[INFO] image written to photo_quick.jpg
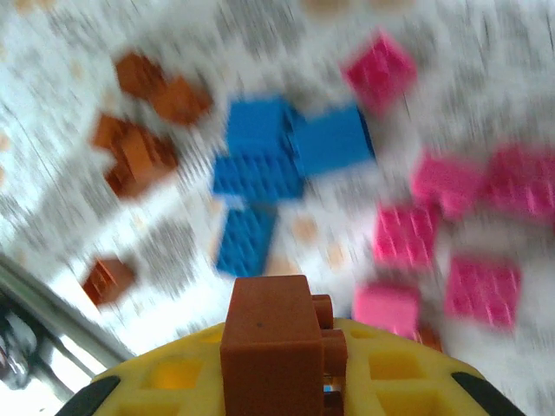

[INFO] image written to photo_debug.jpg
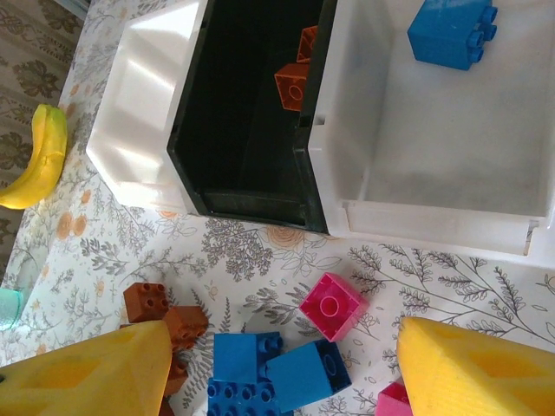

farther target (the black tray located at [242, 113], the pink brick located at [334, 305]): the black tray
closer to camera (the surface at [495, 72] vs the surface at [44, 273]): the surface at [495, 72]
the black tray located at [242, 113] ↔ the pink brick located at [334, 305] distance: 7 inches
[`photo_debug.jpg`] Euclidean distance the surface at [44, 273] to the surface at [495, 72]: 22 inches
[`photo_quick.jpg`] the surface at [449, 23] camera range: 8 inches
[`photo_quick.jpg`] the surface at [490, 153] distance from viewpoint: 7 inches
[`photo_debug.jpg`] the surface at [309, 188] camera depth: 8 inches
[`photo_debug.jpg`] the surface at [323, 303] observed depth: 9 inches
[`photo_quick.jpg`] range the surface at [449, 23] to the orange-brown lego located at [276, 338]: 8 inches
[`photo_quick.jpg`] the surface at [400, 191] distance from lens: 8 inches
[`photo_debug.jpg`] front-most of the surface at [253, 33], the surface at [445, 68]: the surface at [445, 68]
